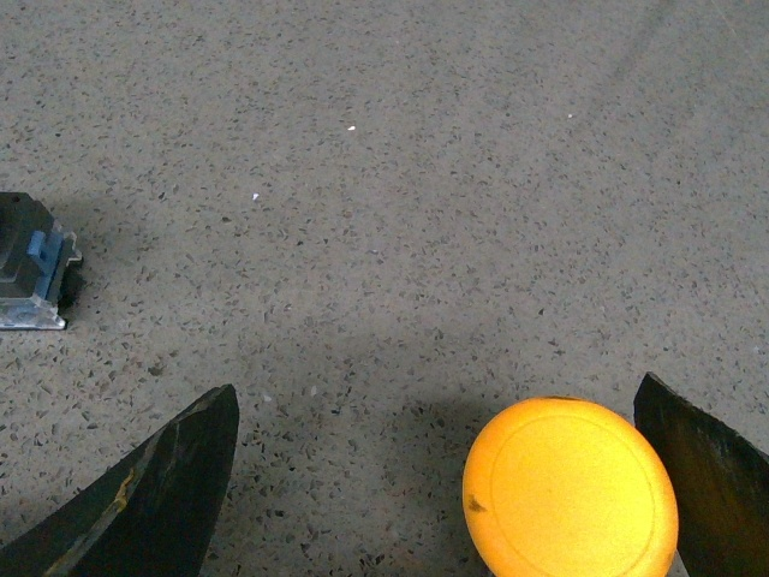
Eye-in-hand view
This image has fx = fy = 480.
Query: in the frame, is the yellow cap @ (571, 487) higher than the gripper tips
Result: No.
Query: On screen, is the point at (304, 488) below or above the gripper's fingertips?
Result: In the camera image, the point at (304, 488) is below the gripper's fingertips.
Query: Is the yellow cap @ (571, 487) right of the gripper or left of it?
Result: Pretty sure it's right.
